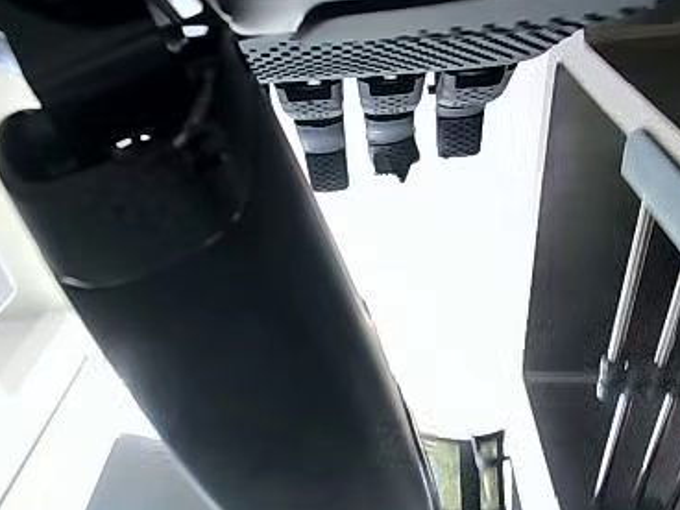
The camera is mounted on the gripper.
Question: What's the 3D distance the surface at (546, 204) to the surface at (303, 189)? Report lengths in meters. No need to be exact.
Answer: Around 0.45 meters

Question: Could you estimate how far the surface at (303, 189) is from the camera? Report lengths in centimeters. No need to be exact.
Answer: Around 7 centimeters

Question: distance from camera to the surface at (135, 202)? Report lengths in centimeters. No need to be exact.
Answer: Around 6 centimeters

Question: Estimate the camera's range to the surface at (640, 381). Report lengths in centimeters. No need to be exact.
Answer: Around 40 centimeters

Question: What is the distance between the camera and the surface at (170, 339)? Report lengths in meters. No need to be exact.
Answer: Around 0.06 meters

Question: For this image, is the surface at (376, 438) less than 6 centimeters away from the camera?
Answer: No

